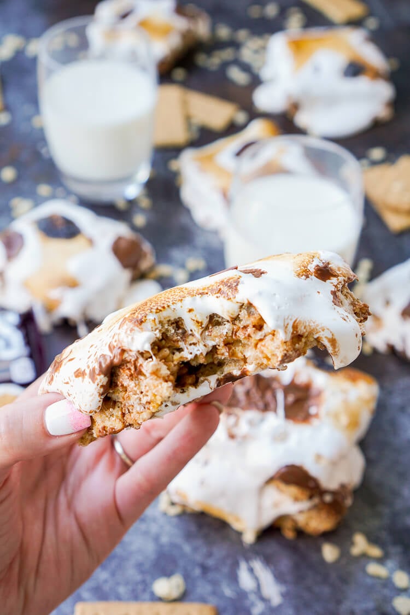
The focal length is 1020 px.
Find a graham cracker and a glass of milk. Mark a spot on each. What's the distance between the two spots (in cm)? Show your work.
Graham cracker: pixel (171, 118), depth ≈ 61.5 cm
Glass of milk: pixel (98, 111), depth ≈ 52.6 cm
Offset across the image ≈ 3.7 cm
Depth offset = 61.5 - 52.6 = 8.9 cm
Distance = √(offset across the image² + depth offset²) = √(3.7² + 8.9²) = 9.6 cm
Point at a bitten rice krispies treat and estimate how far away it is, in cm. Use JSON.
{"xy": [208, 338], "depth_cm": 32.6}
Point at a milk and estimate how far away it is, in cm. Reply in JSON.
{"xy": [290, 219], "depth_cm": 45.4}
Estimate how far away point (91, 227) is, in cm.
51.3
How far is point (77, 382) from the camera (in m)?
0.325
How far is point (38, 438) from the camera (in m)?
0.326
